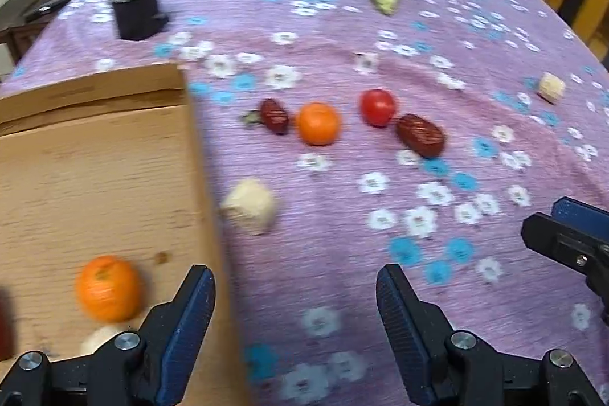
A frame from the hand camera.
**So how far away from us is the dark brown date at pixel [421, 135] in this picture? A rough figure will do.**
0.25 meters

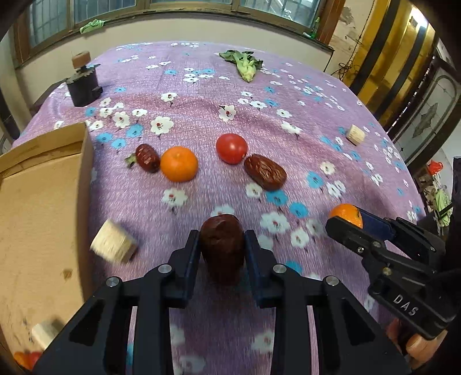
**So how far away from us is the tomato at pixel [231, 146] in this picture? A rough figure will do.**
0.16 meters

